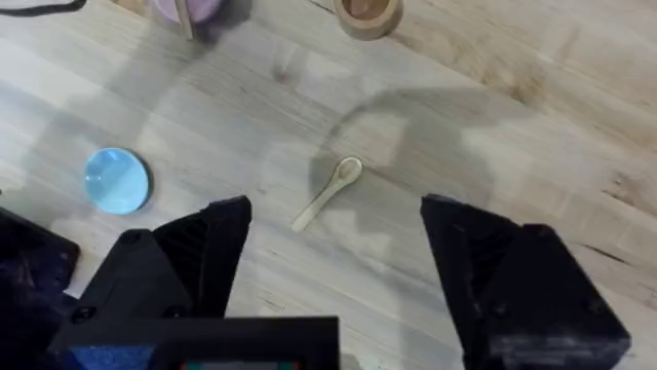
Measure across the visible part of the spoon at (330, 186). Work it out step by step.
Physical size ~ 10.9 cm
Opposite edges: (291, 223), (359, 159)
Apparent size = sqrt((359 - 291)**2 + (223 - 159)**2) = 93 px
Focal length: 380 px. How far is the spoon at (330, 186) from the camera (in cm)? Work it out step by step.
Depth = focal length * physical size / apparent size = 380 * 10.9 / 93 = 44.5 cm
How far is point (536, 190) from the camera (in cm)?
40.7
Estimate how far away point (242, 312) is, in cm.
46.7
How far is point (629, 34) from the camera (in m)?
0.37
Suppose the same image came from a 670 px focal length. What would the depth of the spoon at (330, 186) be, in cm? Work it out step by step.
Depth = focal length * physical size / apparent size = 670 * 10.9 / 93 = 78.5 cm
